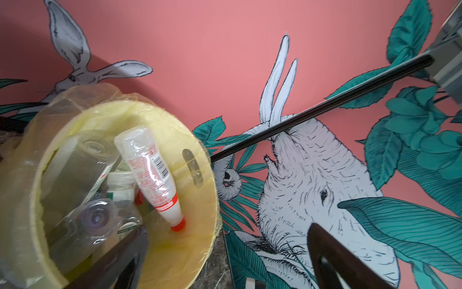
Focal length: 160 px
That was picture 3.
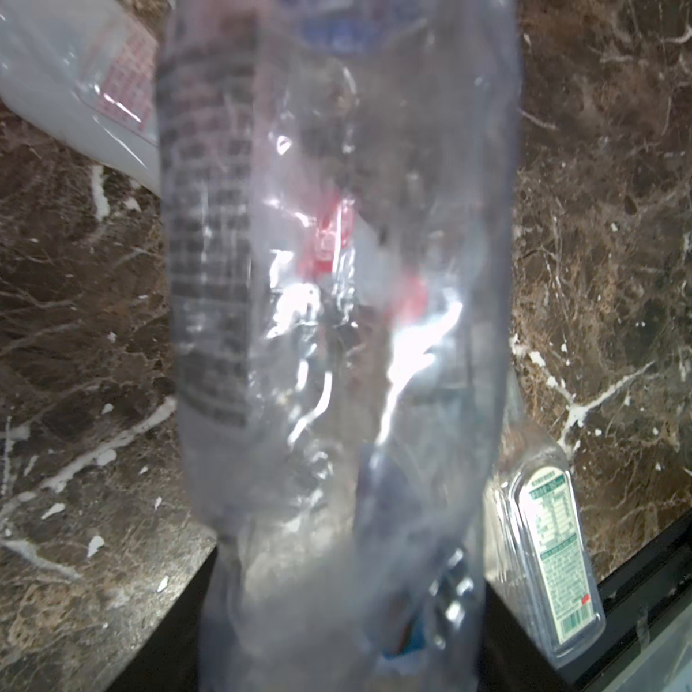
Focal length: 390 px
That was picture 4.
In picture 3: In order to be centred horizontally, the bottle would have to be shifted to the right.
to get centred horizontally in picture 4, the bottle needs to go left.
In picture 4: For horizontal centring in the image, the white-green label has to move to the left.
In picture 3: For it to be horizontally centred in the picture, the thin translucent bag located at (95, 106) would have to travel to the right.
